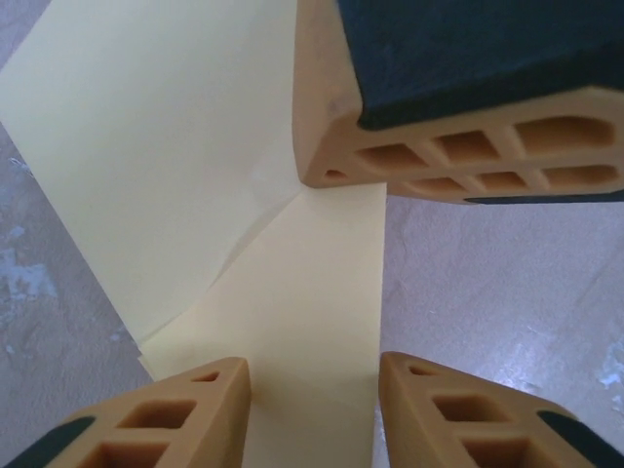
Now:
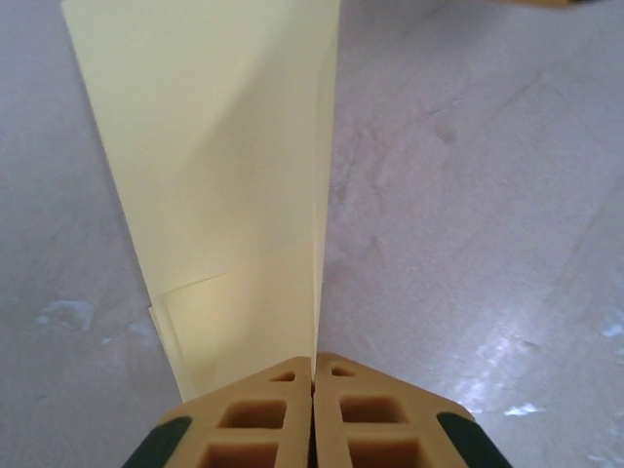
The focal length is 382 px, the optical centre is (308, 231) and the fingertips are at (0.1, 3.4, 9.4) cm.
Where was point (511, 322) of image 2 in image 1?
[516, 365]
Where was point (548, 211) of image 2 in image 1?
[554, 266]
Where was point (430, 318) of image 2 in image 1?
[444, 357]
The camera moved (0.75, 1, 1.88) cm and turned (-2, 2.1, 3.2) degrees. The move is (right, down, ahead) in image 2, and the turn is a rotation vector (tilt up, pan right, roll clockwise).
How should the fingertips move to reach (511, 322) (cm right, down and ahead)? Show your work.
Match in image 1: (516, 365)
Lens distortion: small
Corrected for the turn = (516, 365) rotated by (2, -2.1, -3.2) degrees = (503, 337)
Shift in y = 337 - 322 = 15 px
Pixels from centre = 337 - 231 = 106 px
Depth = (focal length * move down - pixels from centre * move ahead) / shift = (382 * 1 - 106 * 1.88) / 15 = (382 - 199.28) / 15 = 182.72 / 15 = 12.2 cm
Right of the camera = (x - centre x) * depth / focal length = (511 - 308) * 12.2 / 382 = 6.5 cm
Down from the camera = (y - centre y) * depth / focal length = (322 - 231) * 12.2 / 382 = 2.9 cm
Offset = (right, down, depth) - fingertips = (6.5, 2.9, 12.2) - (0.1, 3.4, 9.4) = (6.4, -0.5, 2.8) cm
Between the fingers? no
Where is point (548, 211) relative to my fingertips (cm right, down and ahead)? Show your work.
Match in image 1: (554, 266)
Lens distortion: small
Corrected for the turn = (554, 266) rotated by (2, -2.1, -3.2) degrees = (535, 239)
Shift in y = 239 - 211 = 28 px
Pixels from centre = 239 - 231 = 8 px
Depth = (focal length * move down - pixels from centre * move ahead) / shift = (382 * 1 - 8 * 1.88) / 28 = (382 - 15.04) / 28 = 366.96 / 28 = 13.1 cm
Right of the camera ≈ 8.4 cm
Down from the camera ≈ -0.7 cm
Offset = (right, down, depth) - fingertips = (8.4, -0.7, 13.1) - (0.1, 3.4, 9.4) = (8.3, -4.1, 3.7) cm
Between the fingers? no
